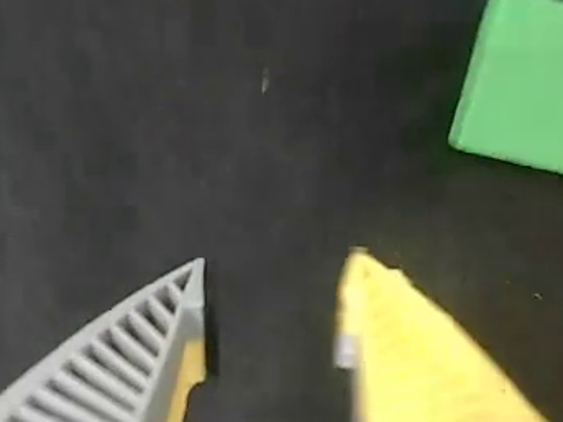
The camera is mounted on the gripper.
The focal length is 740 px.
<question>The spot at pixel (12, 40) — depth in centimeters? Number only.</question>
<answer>16.5</answer>
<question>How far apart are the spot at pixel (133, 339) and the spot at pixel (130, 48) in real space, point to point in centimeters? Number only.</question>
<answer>7.7</answer>
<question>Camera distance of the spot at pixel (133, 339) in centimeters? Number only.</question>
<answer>11.3</answer>
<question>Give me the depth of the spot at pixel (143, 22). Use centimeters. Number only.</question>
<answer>16.4</answer>
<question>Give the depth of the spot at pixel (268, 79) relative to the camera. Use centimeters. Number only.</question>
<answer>16.7</answer>
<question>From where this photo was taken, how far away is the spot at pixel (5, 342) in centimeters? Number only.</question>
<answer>18.2</answer>
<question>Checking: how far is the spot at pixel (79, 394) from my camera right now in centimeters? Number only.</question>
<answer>9.7</answer>
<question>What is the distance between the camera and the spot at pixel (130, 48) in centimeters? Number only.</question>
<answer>16.5</answer>
